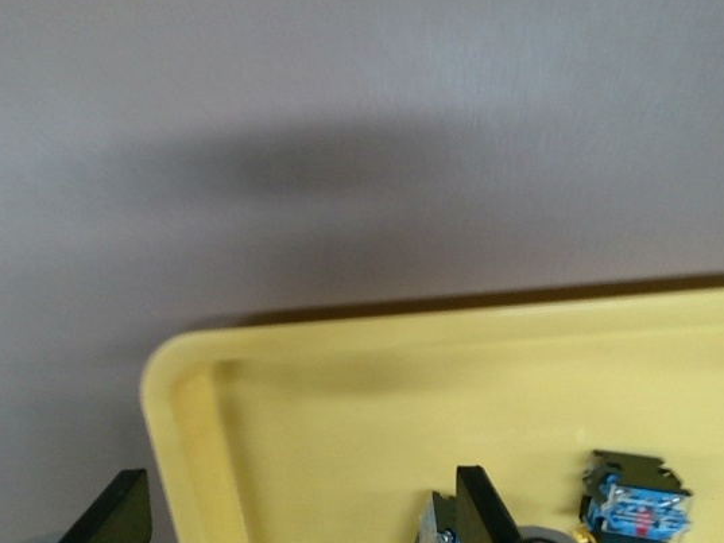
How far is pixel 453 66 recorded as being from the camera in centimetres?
21.9

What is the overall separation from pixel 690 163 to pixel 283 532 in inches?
10.71

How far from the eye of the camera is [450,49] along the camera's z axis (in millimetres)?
218

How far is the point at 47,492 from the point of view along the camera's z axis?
0.296 metres

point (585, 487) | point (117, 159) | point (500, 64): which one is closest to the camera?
point (500, 64)

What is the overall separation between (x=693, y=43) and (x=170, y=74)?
215 millimetres

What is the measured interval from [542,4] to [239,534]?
0.299m

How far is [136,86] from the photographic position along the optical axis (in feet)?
0.760

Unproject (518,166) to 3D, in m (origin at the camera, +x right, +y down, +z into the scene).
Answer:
(0.067, -0.045, 0.227)

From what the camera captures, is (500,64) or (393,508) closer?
(500,64)

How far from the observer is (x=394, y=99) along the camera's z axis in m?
0.224

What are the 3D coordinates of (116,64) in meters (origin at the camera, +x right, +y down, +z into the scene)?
(-0.110, -0.093, 0.230)

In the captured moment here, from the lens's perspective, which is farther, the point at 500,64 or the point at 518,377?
the point at 518,377

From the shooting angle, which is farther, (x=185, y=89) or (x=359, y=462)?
(x=359, y=462)

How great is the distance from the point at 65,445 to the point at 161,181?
167 millimetres

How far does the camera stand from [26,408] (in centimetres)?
28.2

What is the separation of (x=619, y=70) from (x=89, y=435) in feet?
1.041

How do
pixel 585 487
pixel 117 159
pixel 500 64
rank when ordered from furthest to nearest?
1. pixel 585 487
2. pixel 117 159
3. pixel 500 64

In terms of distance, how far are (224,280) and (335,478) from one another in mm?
122

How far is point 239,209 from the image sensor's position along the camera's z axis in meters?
0.242

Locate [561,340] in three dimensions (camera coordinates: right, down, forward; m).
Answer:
(0.093, 0.032, 0.247)

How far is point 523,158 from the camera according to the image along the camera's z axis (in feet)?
0.742

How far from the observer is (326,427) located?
0.269 m
